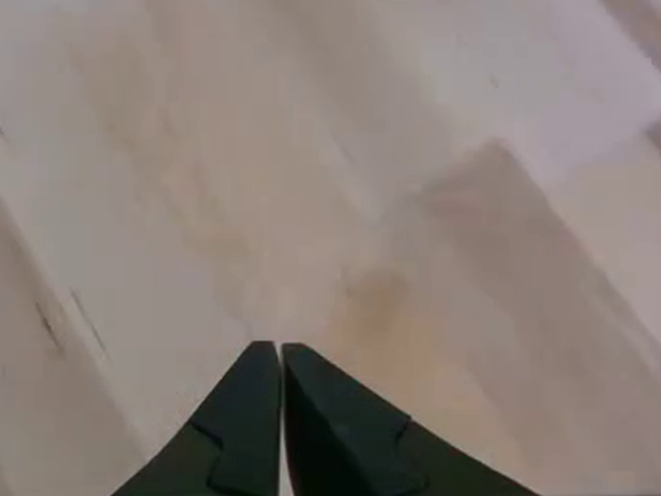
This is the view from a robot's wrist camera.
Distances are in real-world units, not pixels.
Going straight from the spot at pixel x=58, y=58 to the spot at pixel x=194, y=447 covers 169mm.
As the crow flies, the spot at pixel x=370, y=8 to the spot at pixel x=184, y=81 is 59mm.
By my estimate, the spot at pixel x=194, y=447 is 65mm from the camera.
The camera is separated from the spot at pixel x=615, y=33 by 185mm.
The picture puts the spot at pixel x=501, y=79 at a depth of 186mm.
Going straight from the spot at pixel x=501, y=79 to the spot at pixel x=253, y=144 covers 72mm.
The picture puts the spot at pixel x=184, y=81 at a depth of 190mm.
